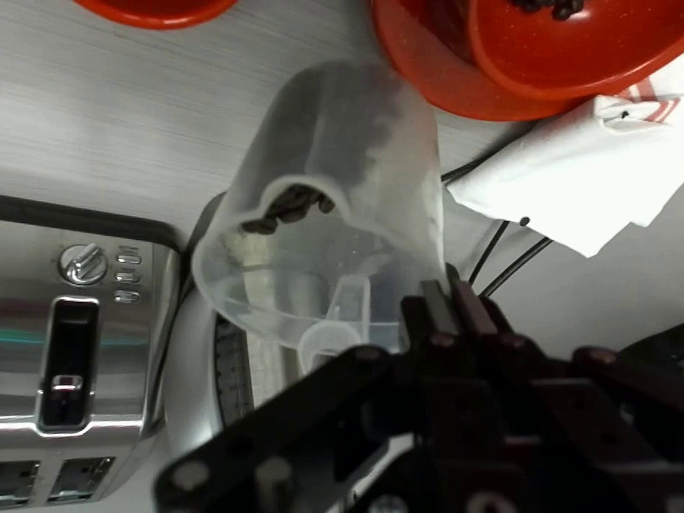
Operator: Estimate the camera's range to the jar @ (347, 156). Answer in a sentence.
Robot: It's roughly 16.6 cm from the lens.
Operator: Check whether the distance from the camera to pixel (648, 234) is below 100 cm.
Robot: yes
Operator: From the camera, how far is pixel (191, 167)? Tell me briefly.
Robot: About 40.0 cm.
